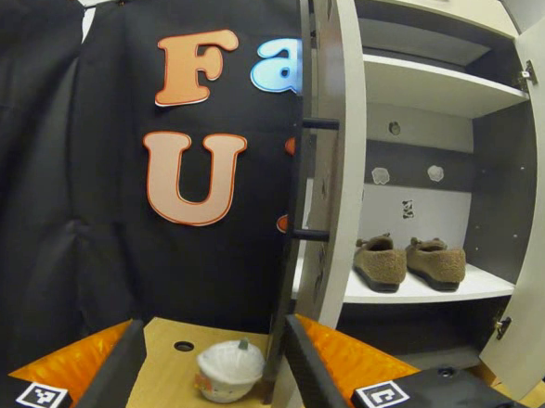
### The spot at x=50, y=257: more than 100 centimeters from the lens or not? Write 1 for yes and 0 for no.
0

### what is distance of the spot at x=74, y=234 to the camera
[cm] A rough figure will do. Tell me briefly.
The depth of the spot at x=74, y=234 is 77 centimeters.

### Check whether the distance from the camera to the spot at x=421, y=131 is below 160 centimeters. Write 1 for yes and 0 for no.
1

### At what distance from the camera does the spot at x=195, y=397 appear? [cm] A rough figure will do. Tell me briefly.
The spot at x=195, y=397 sits 53 centimeters from the camera.

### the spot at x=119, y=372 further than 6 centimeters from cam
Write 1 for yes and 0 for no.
1

